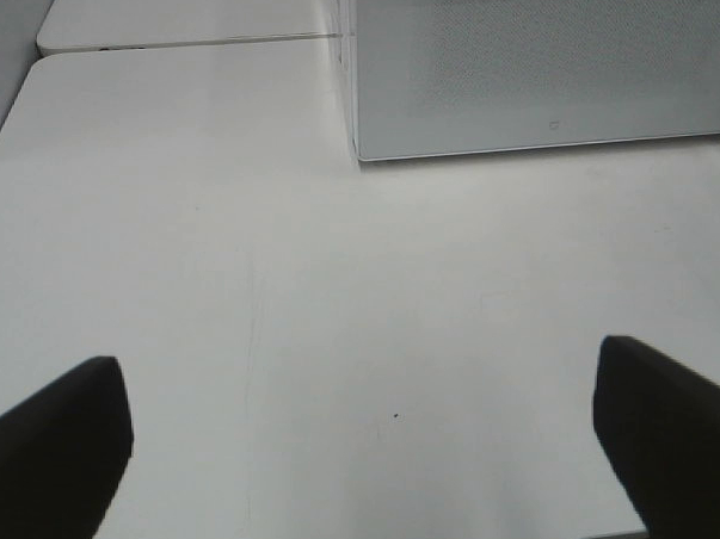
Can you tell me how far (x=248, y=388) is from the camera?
40.5cm

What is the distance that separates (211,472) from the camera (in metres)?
0.369

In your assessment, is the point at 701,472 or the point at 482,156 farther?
the point at 482,156

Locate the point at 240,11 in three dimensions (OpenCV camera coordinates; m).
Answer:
(-0.151, -0.327, 0.738)

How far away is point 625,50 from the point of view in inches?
18.38

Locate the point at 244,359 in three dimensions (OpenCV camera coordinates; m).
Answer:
(-0.081, 0.063, 0.419)

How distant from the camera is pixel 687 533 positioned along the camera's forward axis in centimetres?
9.5

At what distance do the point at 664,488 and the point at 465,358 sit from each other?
1.039ft

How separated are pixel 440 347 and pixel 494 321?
1.87 inches

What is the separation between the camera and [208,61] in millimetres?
666

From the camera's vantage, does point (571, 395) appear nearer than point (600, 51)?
Yes

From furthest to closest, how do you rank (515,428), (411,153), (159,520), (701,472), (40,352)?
(411,153) → (40,352) → (515,428) → (159,520) → (701,472)

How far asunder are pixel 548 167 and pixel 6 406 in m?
0.468

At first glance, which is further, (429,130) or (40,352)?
(429,130)

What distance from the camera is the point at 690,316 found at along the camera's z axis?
17.03 inches

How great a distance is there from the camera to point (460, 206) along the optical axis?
50.9 cm

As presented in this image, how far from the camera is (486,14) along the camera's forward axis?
0.429 meters

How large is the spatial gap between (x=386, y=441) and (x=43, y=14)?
2.245 feet

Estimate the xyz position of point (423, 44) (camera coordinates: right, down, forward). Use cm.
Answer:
(4.8, -17.1, 44.1)

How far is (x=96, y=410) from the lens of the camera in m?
0.109

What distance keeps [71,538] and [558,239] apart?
1.450 feet

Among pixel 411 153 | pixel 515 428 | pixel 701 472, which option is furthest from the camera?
pixel 411 153

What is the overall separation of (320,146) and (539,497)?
14.18 inches
